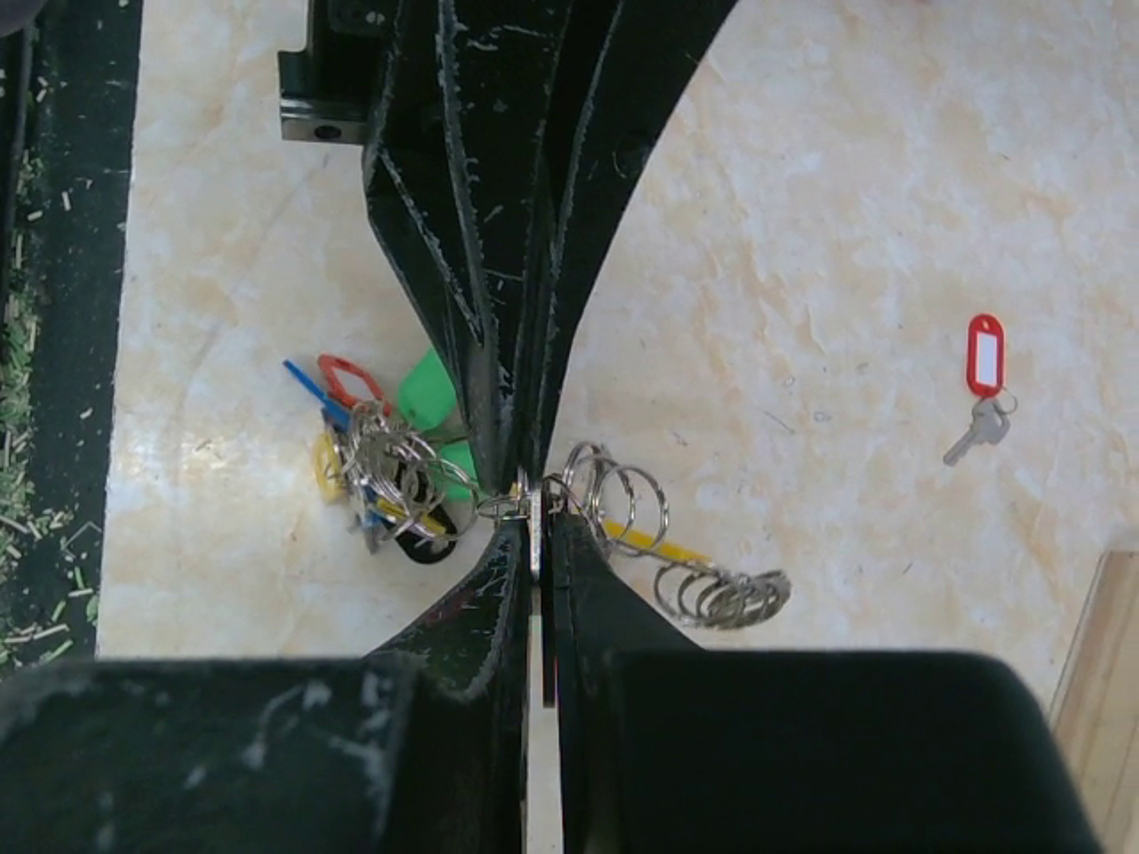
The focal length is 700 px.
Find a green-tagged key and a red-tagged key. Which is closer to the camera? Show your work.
Green-tagged key: at (424, 392), depth ~ 28.3 cm
Red-tagged key: at (986, 333), depth ~ 39.0 cm
Comparison: 28.3 < 39.0
Answer: green-tagged key
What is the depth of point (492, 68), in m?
0.108
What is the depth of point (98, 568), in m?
0.258
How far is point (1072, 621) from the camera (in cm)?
38.8
